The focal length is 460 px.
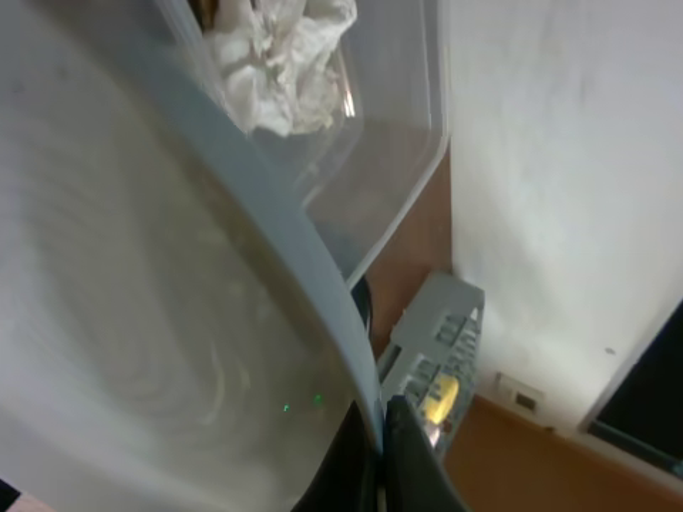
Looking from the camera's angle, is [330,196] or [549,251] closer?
[330,196]

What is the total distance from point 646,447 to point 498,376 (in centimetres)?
36.2

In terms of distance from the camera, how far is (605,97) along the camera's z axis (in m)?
0.495

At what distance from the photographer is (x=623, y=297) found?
0.700 meters

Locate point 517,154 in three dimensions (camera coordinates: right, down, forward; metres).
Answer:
(0.249, -0.144, 0.634)

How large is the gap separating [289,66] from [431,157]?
5.26 inches

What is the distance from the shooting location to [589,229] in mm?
645

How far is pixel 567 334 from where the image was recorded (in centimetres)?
86.2

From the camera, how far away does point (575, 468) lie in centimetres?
112.9

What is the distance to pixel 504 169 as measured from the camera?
0.667 metres

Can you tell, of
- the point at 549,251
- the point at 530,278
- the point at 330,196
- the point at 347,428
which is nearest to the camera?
the point at 347,428

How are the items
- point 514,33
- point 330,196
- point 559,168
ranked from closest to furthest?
point 330,196, point 514,33, point 559,168

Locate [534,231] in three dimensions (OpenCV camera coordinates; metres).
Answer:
(0.312, -0.040, 0.720)

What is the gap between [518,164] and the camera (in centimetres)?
64.5

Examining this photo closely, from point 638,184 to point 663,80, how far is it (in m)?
0.144

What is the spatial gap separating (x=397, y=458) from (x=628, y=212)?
64.7cm

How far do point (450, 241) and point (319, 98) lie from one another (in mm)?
530

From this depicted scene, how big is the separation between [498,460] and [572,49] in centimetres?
106.4

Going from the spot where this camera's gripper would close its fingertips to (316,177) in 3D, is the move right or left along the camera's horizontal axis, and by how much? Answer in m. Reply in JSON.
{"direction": "left", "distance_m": 0.029}

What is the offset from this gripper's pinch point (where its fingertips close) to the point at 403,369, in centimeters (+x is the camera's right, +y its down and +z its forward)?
(9.1, 14.4, 62.9)

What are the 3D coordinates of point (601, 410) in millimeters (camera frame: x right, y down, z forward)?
(587, 349, 986)

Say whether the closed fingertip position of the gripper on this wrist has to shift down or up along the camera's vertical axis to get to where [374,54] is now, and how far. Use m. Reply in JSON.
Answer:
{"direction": "up", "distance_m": 0.196}

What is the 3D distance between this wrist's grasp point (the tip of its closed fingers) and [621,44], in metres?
0.510

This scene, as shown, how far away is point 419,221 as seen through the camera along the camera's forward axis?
0.675 meters

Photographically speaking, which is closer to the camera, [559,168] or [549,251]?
[559,168]

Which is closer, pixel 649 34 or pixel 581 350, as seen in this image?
pixel 649 34

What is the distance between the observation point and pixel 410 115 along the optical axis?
390 millimetres
